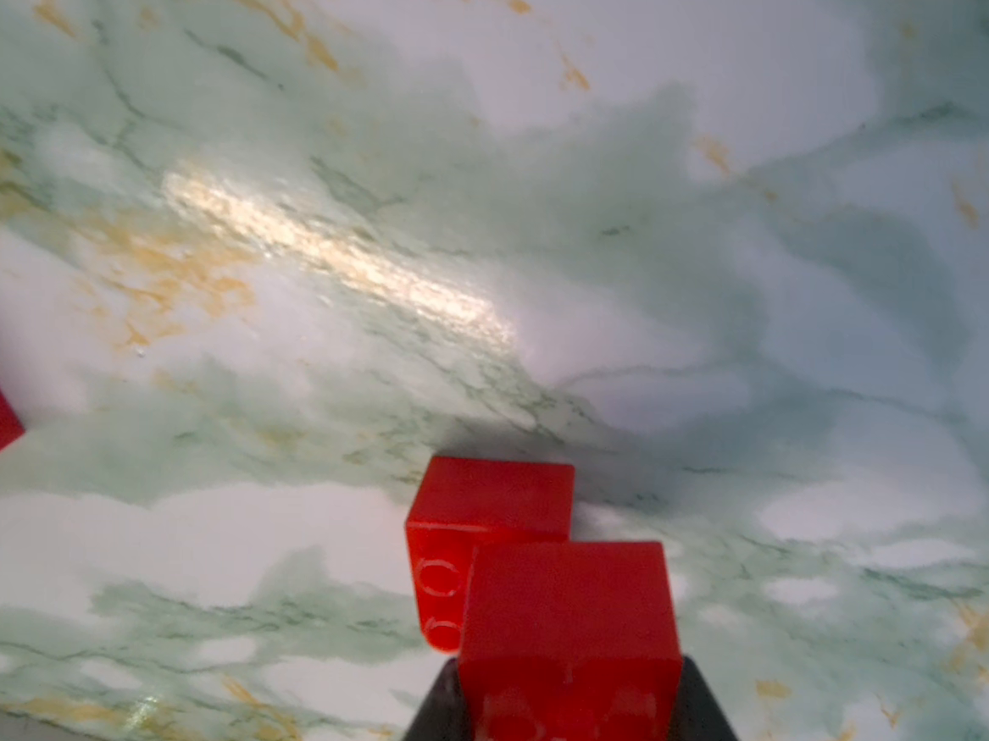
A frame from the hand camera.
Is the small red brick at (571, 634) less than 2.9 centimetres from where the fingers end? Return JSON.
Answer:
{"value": true}
